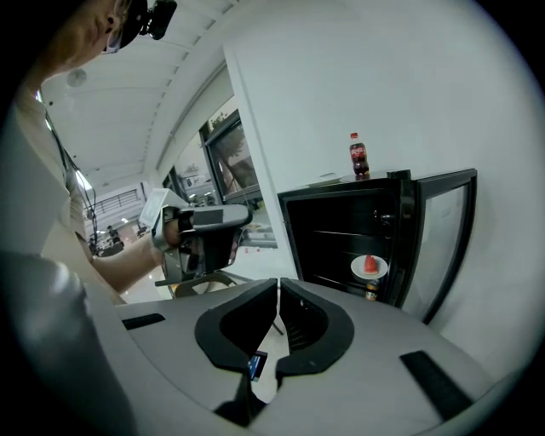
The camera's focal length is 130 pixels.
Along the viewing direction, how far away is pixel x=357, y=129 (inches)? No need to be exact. Somewhere near 20 inches.
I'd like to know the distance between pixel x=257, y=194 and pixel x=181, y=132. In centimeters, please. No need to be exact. Around 174 centimeters.
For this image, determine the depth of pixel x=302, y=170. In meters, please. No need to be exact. About 0.74 meters from the camera.
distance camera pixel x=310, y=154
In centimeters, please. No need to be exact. Looks like 68 centimeters.
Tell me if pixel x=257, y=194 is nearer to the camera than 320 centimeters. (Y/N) Y.
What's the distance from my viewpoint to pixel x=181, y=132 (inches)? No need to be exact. Roughly 60 inches from the viewpoint.
